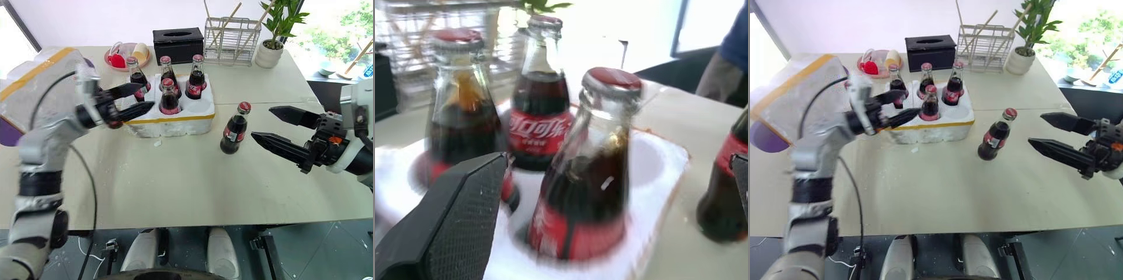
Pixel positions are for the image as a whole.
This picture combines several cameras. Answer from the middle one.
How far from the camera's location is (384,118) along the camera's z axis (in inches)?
18.79

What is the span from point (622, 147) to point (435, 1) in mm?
426

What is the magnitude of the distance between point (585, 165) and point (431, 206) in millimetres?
100

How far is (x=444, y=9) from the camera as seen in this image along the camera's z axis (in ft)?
1.578

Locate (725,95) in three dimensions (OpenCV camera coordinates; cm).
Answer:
(41.9, -11.5, 81.0)

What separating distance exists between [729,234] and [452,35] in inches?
11.29

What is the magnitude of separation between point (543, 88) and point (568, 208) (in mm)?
121

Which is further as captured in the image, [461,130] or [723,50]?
[723,50]

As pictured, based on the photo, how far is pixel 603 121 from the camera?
15.7 centimetres

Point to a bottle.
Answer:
[537,92]

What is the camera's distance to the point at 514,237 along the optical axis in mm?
182

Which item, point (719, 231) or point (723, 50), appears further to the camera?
point (723, 50)

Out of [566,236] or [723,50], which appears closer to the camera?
[566,236]

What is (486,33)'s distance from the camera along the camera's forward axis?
1.868 feet

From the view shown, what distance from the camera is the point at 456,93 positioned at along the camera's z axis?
0.629 ft

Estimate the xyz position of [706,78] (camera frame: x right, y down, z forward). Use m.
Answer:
(0.383, -0.164, 0.839)

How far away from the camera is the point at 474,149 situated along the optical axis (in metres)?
0.201

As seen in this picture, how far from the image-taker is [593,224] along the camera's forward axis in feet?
0.544
